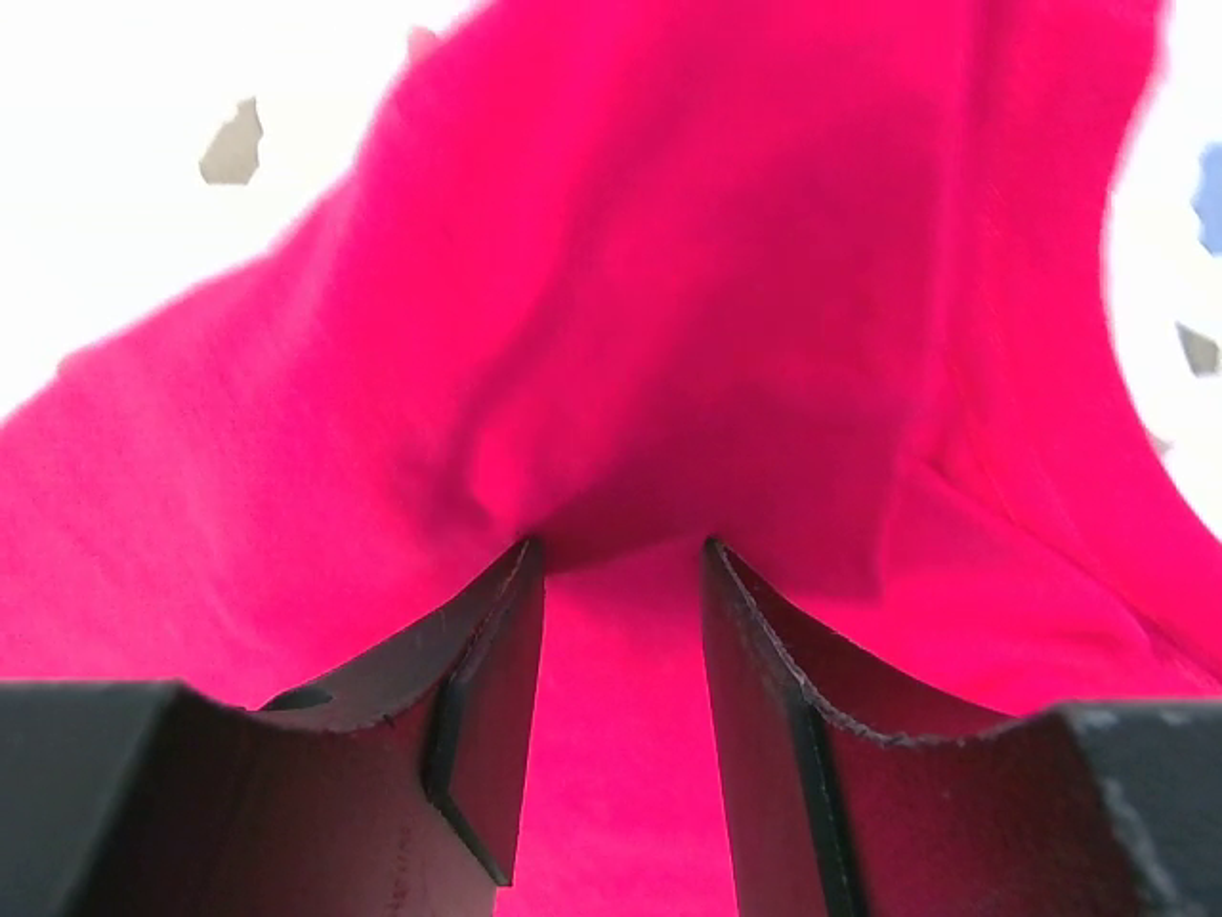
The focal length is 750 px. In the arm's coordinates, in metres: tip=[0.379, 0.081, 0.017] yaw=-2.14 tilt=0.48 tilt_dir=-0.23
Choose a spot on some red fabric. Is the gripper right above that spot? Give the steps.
Red fabric: pixel (659, 276)
Where the gripper would land: (619, 560)
Offset right in the image ≈ 0.008 m
Offset up in the image ≈ 0.056 m
Image right, in the arm's axes = (cos(yaw), sin(yaw)) = (cos(-2.14), sin(-2.14)) = (-0.539, -0.842)
Image up, in the arm's axes = (-sin(yaw), cos(yaw)) = (0.842, -0.539)
Move = offset right * image right + offset up * image up = 0.008 * (-0.539, -0.842) + 0.056 * (0.842, -0.539) = (0.043, -0.037) m
New position = tip + move = (0.379, 0.081) + (0.043, -0.037) = (0.422, 0.044) m
Length of the move = sqrt(0.043^2 + (-0.037)^2) = 0.057 m
Lined up (within 0.02 m)? 0.057 >= 0.02, so no
